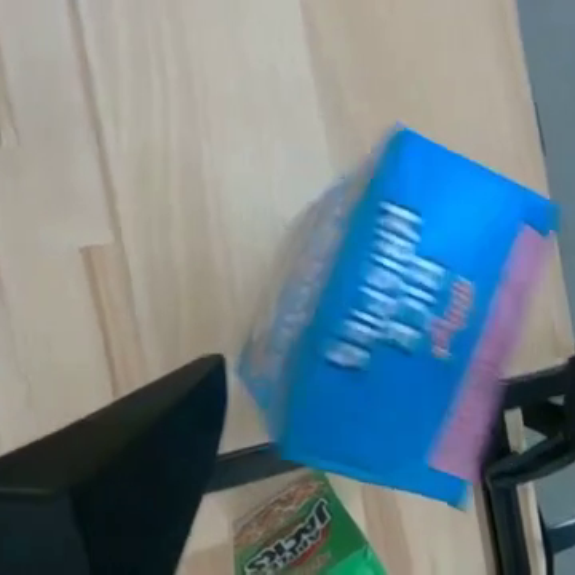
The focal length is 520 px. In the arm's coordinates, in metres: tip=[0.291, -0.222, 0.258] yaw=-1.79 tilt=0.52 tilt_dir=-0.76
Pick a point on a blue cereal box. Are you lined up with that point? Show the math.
Blue cereal box: at (384, 345)
Spot straight below the gripper: (402, 379)
Error right in the picture ≈ -0.008 m
Error up in the picture ≈ 0.007 m
Picture right, in the arm's axes = (cos(yaw), sin(yaw)) = (cos(-1.79), sin(-1.79)) = (-0.217, -0.976)
Picture up, in the arm's axes = (-sin(yaw), cos(yaw)) = (0.976, -0.217)
Move = error right × picture right + error up × picture up = -0.008 × (-0.217, -0.976) + 0.007 × (0.976, -0.217) = (0.009, 0.006) m
Target = tip + move = (0.291, -0.222) + (0.009, 0.006) = (0.300, -0.216) m
Length of the move = √(0.009² + 0.006²) = 0.011 m
Lined up (within 0.02 m)? 0.011 < 0.02, so yes
